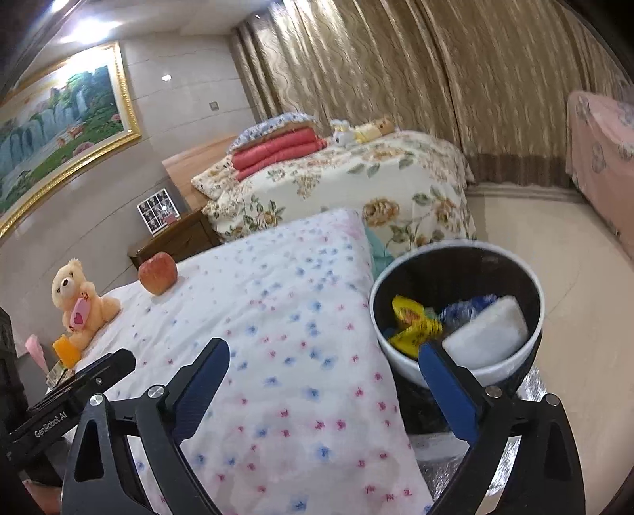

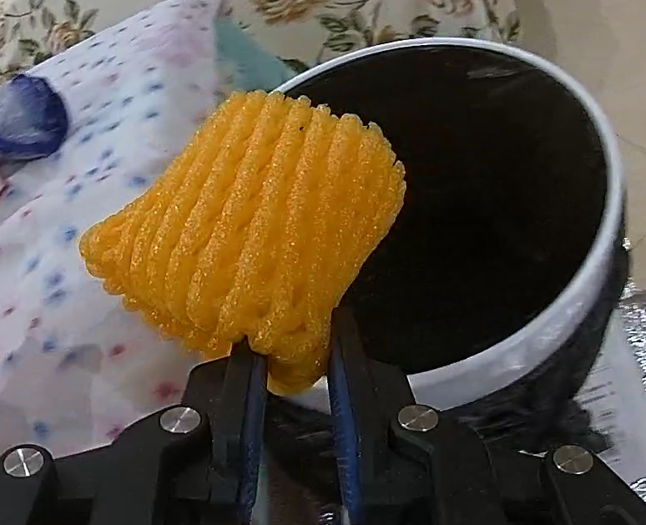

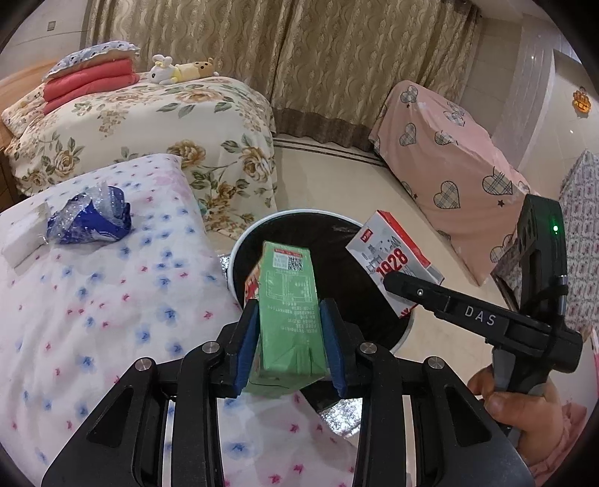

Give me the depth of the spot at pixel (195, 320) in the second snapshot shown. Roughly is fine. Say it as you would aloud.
one hundred two millimetres

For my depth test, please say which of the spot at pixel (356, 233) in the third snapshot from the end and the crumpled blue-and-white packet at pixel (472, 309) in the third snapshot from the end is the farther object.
the spot at pixel (356, 233) in the third snapshot from the end

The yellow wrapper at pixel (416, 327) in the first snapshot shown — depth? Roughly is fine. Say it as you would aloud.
two hundred thirty-eight millimetres

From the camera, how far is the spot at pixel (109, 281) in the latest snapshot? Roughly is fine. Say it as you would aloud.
one hundred forty-six millimetres

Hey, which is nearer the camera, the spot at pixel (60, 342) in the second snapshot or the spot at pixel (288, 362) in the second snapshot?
the spot at pixel (288, 362) in the second snapshot

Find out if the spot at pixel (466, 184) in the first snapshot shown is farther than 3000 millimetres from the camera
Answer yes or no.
no

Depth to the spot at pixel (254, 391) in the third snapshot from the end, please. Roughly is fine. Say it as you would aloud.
one hundred eighty-eight millimetres

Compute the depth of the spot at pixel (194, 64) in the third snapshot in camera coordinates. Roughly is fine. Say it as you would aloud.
eight hundred seventy-five millimetres

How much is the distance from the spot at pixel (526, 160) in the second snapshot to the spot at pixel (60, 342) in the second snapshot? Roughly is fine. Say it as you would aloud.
two hundred forty-seven millimetres

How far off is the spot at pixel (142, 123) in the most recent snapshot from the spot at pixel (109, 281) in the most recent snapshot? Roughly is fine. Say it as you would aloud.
seven hundred sixty-two millimetres

